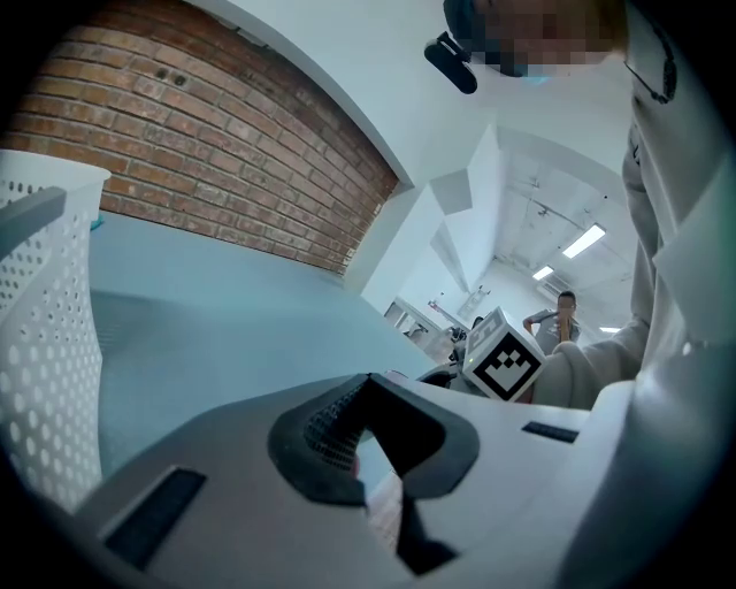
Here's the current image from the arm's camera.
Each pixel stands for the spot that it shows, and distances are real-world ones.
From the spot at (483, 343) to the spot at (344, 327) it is 42.6 cm.
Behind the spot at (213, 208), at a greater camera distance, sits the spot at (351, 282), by 59.1 cm.
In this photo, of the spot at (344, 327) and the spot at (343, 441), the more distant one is the spot at (344, 327).
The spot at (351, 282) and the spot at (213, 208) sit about 77.0 cm from each other.
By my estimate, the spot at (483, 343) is 14.9 cm from the camera.
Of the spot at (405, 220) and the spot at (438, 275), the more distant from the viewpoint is the spot at (438, 275).
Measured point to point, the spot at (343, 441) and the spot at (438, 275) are 251.0 cm apart.
